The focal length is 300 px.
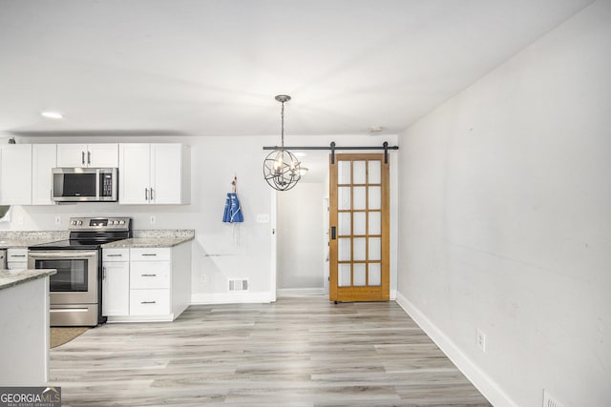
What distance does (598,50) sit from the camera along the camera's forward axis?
4.60ft

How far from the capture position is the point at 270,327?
11.3 feet

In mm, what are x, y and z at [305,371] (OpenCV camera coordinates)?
(4, 1400, 2535)

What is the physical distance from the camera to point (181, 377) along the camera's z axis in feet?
8.05

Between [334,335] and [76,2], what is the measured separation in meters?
3.26

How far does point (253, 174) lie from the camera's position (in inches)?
168

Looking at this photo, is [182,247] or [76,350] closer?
[76,350]

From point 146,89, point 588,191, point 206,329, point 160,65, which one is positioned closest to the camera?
point 588,191

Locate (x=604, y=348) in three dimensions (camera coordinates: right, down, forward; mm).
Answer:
(1338, 649, 1360)

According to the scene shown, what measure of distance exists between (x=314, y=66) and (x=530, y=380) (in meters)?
2.38

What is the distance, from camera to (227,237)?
426 centimetres

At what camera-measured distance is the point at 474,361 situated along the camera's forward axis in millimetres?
2377

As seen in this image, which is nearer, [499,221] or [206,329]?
[499,221]

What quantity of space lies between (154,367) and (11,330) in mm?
1156

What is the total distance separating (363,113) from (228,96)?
4.64 ft

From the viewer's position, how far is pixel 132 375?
8.18 ft

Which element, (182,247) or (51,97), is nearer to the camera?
(51,97)

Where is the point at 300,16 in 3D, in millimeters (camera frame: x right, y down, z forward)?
(-27, -948, 1541)

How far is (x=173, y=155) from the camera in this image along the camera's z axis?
153 inches

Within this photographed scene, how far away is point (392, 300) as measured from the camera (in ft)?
14.1

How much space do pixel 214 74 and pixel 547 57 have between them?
2086 mm

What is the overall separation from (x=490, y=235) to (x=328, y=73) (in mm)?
1660

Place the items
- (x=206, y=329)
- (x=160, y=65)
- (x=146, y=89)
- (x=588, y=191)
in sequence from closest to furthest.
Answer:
(x=588, y=191) → (x=160, y=65) → (x=146, y=89) → (x=206, y=329)
